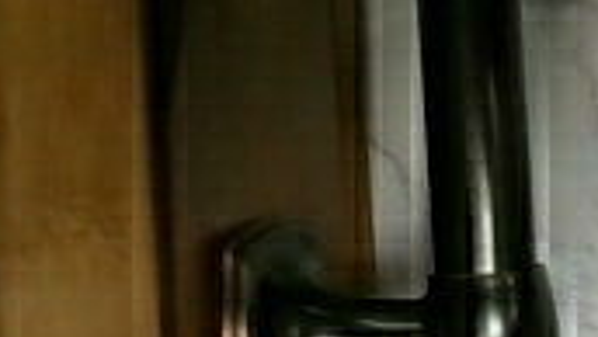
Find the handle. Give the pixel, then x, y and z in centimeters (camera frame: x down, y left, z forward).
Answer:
[471,92], at (-1.5, -3.4, 21.1)

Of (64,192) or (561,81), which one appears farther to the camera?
(561,81)

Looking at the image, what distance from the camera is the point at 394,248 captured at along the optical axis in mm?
304

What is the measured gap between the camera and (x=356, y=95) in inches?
11.84

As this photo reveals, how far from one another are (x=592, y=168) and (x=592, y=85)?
23mm

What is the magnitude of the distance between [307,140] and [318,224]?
21 mm

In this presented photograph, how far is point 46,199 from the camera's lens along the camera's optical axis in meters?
0.195

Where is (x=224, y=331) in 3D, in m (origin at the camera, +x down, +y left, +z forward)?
(0.031, 0.014, 0.210)

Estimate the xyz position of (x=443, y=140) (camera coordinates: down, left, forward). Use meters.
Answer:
(-0.006, -0.029, 0.214)

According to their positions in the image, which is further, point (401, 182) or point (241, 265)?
point (401, 182)

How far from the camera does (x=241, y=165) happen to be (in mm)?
228

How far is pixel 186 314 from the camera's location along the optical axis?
0.200 m

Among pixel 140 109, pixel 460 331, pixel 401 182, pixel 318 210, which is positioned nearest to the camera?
pixel 140 109

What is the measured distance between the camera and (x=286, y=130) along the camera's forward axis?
25.1cm

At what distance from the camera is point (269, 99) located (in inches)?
9.57

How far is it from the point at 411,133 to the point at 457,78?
0.302 ft

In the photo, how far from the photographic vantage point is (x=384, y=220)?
0.999 feet

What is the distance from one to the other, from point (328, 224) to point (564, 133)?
7.0 centimetres
